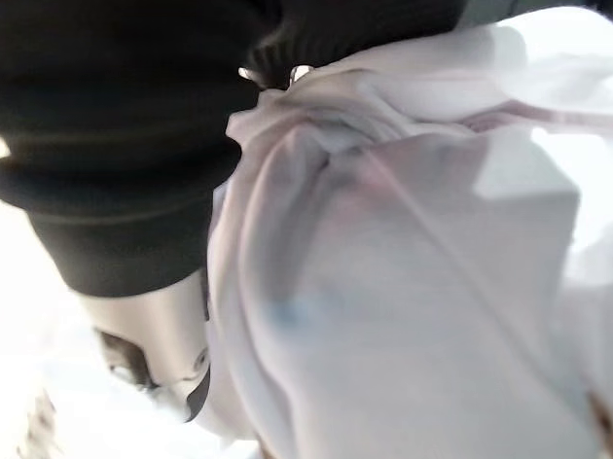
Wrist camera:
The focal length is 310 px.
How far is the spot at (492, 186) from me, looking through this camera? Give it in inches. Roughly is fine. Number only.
3
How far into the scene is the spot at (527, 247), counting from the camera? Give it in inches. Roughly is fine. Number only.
3
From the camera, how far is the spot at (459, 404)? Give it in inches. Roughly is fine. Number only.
3
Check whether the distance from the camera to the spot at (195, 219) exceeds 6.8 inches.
No.
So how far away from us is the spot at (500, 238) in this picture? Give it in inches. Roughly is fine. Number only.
3
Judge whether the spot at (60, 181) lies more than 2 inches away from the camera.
Yes.
